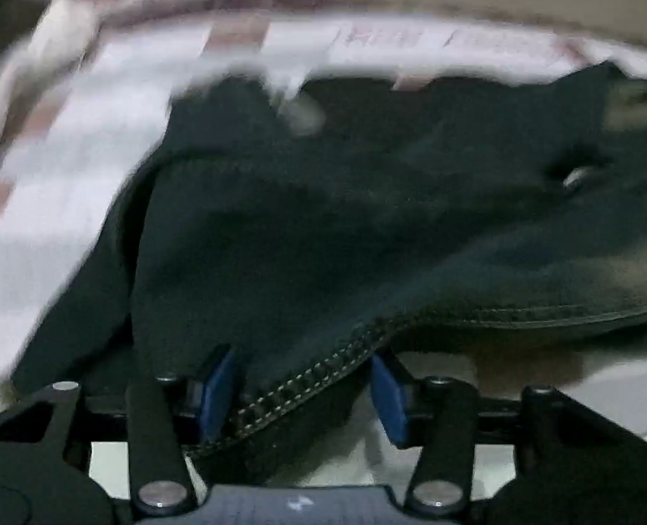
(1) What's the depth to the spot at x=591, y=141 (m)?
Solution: The spot at x=591, y=141 sits about 0.344 m away.
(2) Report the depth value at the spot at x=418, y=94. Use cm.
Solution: Somewhere near 39.6 cm.
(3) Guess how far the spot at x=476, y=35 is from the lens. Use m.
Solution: Approximately 0.492 m.
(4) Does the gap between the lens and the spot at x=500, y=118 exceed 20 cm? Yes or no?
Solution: yes
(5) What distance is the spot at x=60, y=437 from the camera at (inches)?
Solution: Its depth is about 2.8 in.
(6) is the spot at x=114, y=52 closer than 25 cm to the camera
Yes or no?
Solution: no
